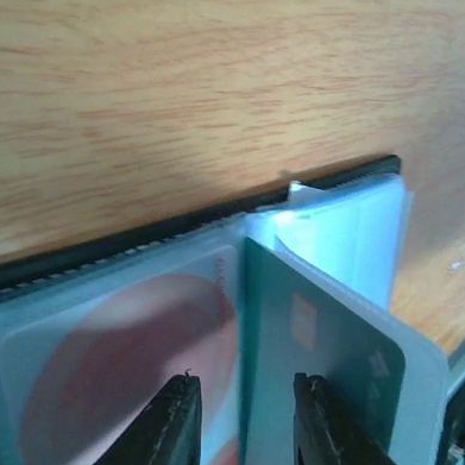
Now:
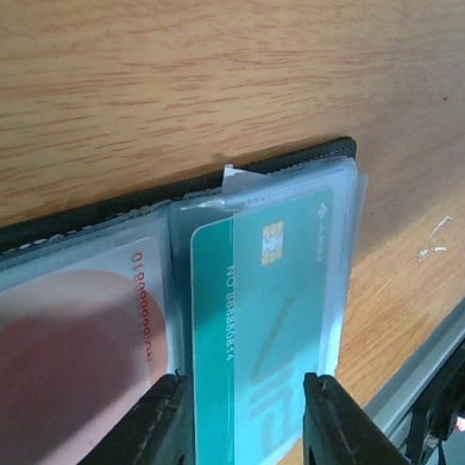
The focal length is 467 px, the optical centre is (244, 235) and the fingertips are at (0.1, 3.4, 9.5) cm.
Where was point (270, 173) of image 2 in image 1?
[328, 188]
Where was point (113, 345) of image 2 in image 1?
[195, 340]
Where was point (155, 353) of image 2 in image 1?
[227, 349]
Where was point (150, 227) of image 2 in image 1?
[229, 237]
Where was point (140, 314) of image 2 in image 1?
[219, 314]
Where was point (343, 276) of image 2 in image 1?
[387, 284]
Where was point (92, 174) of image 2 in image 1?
[184, 188]
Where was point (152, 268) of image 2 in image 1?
[230, 273]
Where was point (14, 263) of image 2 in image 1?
[123, 266]
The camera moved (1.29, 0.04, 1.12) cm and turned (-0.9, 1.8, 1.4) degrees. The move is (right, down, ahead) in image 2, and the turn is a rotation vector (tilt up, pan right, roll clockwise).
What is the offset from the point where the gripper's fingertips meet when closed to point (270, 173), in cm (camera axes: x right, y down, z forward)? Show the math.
Same point in image 1: (328, 188)
Lens distortion: small
Corrected for the turn = (328, 188) rotated by (0.9, -1.8, -1.4) degrees = (312, 179)
Parallax in x = 312 − 270 = 42 px
Pixels from centre = 312 − 244 = 68 px
Depth = (focal length × move right − pixels from centre × move ahead) / parallax = (467 × 1.29 − 68 × 1.12) / 42 = (602.43 − 76.16) / 42 = 526.27 / 42 = 12.5 cm
Right of the camera = (x − centre x) × depth / focal length = (270 − 244) × 12.5 / 467 = 0.7 cm
Down from the camera = (y − centre y) × depth / focal length = (173 − 235) × 12.5 / 467 = -1.7 cm
Offset = (right, down, depth) − fingertips = (0.7, -1.7, 12.5) − (0.1, 3.4, 9.5) = (0.6, -5.1, 3.0) cm
Between the fingers? no
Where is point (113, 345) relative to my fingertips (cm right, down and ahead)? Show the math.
Same point in image 1: (195, 340)
Lens distortion: small
Corrected for the turn = (195, 340) rotated by (0.9, -1.8, -1.4) degrees = (183, 334)
Parallax in x = 183 − 113 = 70 px
Pixels from centre = 183 − 244 = -61 px
Depth = (focal length × move right − pixels from centre × move ahead) / parallax = (467 × 1.29 − (-61) × 1.12) / 70 = (602.43 − (-68.32)) / 70 = 670.75 / 70 = 9.6 cm
Right of the camera = (x − centre x) × depth / focal length = (113 − 244) × 9.6 / 467 = -2.7 cm
Down from the camera = (y − centre y) × depth / focal length = (345 − 235) × 9.6 / 467 = 2.3 cm
Offset = (right, down, depth) − fingertips = (-2.7, 2.3, 9.6) − (0.1, 3.4, 9.5) = (-2.8, -1.1, 0.1) cm
Between the fingers? maybe
